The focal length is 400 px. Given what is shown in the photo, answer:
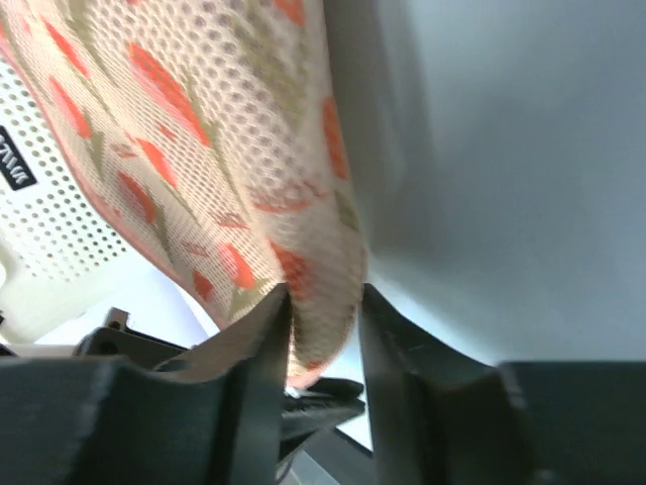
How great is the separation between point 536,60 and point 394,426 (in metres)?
0.068

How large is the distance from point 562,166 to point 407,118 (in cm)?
3.9

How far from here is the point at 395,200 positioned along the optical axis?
123mm

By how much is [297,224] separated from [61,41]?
0.396 ft

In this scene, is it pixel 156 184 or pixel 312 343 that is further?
pixel 156 184

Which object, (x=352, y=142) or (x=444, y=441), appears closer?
(x=444, y=441)

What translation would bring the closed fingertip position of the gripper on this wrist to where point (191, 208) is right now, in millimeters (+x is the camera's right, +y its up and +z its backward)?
(-55, 32, -13)

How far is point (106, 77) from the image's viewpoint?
13.9 centimetres

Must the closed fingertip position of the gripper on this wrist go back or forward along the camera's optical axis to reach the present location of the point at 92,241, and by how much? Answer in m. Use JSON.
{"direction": "forward", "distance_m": 0.269}

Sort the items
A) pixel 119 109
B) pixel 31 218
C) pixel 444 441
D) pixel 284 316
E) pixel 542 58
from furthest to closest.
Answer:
pixel 31 218, pixel 119 109, pixel 284 316, pixel 542 58, pixel 444 441

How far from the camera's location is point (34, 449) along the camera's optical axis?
0.030 metres

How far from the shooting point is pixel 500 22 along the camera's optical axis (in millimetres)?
72

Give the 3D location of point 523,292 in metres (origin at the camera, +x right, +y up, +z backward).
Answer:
(0.051, -0.012, -0.102)

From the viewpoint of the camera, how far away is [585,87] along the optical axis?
2.63 inches

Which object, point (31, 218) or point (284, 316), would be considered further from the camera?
point (31, 218)

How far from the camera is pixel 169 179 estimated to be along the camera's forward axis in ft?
0.524

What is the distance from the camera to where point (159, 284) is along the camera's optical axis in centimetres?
84.4

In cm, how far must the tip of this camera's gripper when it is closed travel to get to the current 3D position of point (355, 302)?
2.4

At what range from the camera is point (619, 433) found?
0.099 feet

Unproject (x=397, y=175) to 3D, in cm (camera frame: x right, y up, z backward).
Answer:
(2.0, 2.1, -11.6)

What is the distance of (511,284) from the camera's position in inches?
4.10

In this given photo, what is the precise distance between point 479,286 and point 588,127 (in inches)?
2.16

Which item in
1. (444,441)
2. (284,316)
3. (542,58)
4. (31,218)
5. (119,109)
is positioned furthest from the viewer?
(31,218)

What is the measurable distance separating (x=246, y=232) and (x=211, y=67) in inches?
2.44

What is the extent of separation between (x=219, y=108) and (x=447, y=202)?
0.064 m

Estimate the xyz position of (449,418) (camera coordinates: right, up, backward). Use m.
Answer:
(0.014, -0.020, -0.044)

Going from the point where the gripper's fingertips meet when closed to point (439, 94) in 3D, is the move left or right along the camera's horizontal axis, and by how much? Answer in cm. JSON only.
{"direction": "right", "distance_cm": 2.7}
